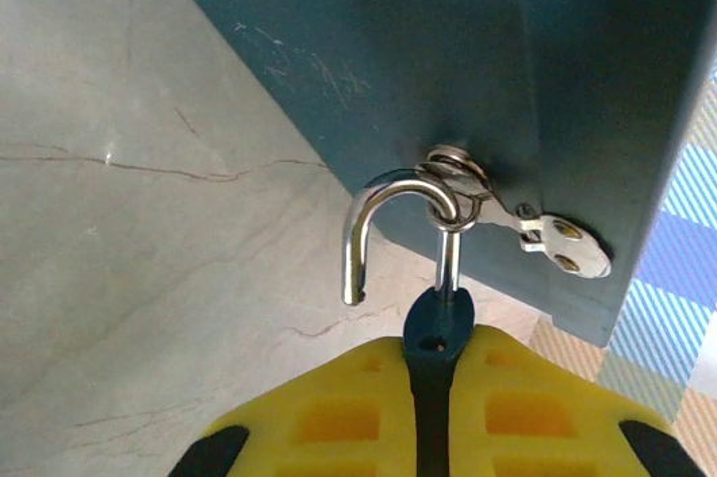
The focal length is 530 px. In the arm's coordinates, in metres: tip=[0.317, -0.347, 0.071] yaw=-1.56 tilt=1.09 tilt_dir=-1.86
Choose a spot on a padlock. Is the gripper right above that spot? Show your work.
Padlock: at (440, 329)
Where the gripper would land: (223, 261)
Error right in the image ≈ 0.001 m
Error up in the image ≈ 0.010 m (measured parallel to the ground, though from here the point appears below the landing spot)
Image right, in the arm's axes = (cos(yaw), sin(yaw)) = (cos(-1.56), sin(-1.56)) = (0.011, -1.000)
Image up, in the arm's axes = (-sin(yaw), cos(yaw)) = (1.000, 0.011)
Move = error right * image right + error up * image up = 0.001 * (0.011, -1.000) + 0.010 * (1.000, 0.011) = (0.010, -0.001) m
Goal = tip + move = (0.317, -0.347) + (0.010, -0.001) = (0.327, -0.348) m
Distance to move = sqrt(0.010^2 + (-0.001)^2) = 0.010 m
Lined up (within 0.02 m)? 0.010 < 0.02, so yes
